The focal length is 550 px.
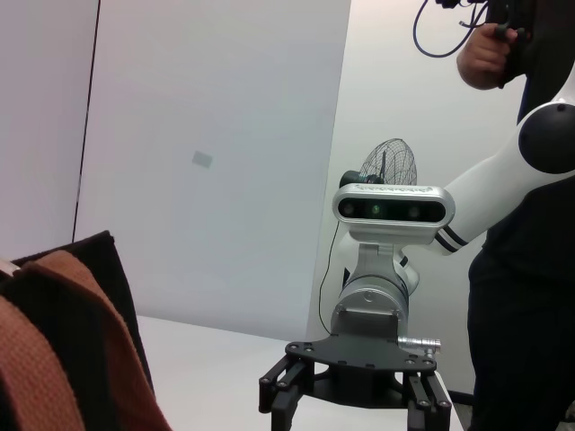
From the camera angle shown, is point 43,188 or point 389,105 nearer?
point 43,188

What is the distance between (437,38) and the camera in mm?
2085

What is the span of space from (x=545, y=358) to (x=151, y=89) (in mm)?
811

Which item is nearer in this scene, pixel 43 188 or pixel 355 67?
pixel 43 188

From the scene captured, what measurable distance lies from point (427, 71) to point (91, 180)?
1.564 metres

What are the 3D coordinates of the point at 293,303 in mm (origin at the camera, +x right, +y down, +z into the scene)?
(18, 136, 862)

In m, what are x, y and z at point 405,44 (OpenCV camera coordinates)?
(0.470, -0.659, 2.091)

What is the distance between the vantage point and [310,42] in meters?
0.819

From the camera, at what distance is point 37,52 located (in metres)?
0.737

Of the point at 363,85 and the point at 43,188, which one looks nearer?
the point at 43,188

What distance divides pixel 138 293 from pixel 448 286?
1.669 meters

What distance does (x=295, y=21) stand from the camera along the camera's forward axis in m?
0.817

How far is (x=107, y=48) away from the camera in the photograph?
85.4 cm

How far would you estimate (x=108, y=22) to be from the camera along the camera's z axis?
849 mm

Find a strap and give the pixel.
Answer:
[81, 359]

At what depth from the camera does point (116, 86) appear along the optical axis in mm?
859

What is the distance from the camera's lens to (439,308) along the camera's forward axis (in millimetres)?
2282

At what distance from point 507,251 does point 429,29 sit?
1.353m
